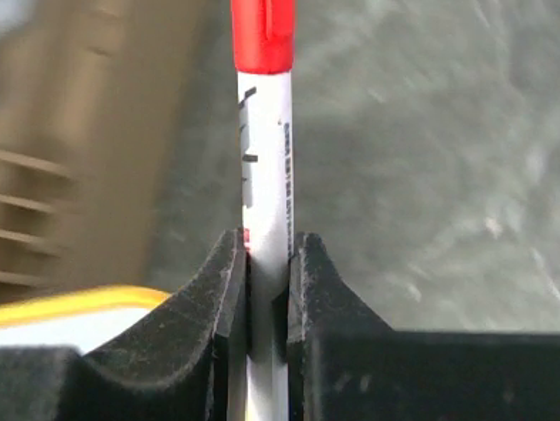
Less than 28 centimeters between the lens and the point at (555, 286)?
no
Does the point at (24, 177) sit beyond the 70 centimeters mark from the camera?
no
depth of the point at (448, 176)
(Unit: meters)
0.461 meters
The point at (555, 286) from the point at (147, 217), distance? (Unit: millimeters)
299 millimeters
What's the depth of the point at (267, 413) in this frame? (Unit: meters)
0.136 meters
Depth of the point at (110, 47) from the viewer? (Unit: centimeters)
32.8 centimeters
